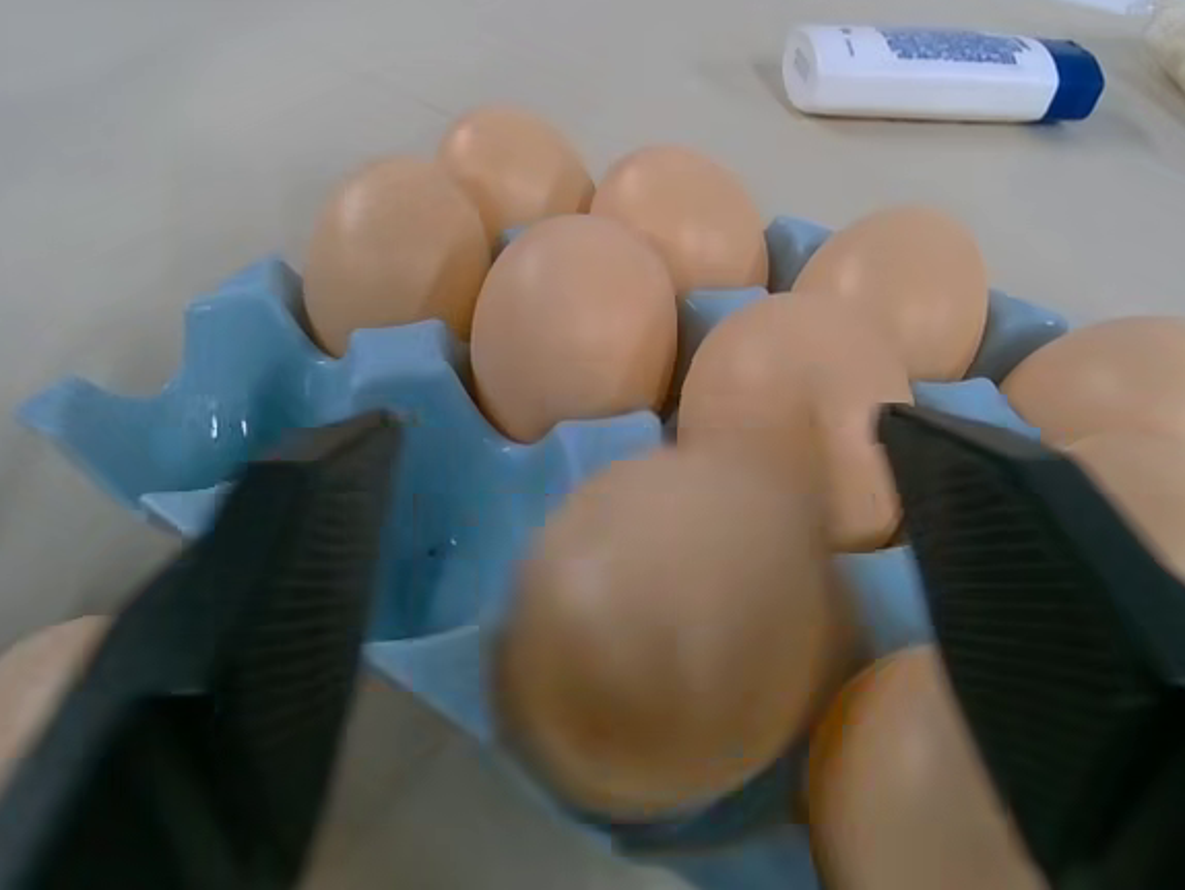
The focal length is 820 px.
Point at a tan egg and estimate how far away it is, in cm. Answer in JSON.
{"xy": [667, 193], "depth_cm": 21.2}
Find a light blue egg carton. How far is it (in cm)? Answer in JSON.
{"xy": [254, 403], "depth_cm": 17.7}
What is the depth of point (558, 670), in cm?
10.1
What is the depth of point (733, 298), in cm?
18.9
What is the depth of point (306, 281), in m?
0.191
